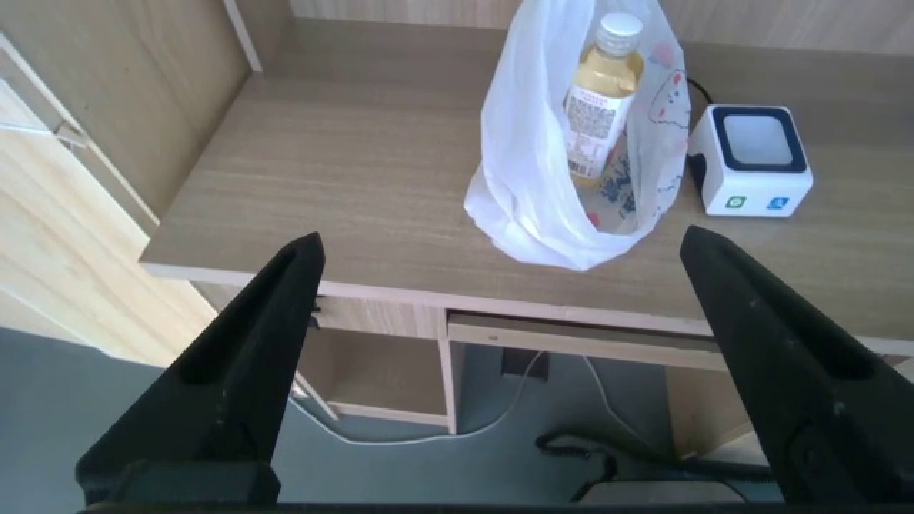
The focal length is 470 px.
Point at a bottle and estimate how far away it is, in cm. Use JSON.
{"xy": [601, 94], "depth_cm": 43.0}
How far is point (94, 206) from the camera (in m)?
0.504
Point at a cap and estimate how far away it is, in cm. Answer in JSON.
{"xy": [620, 29], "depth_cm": 39.5}
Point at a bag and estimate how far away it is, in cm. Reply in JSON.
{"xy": [550, 227], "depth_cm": 39.5}
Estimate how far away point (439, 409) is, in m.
0.973
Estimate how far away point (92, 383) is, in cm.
116.4
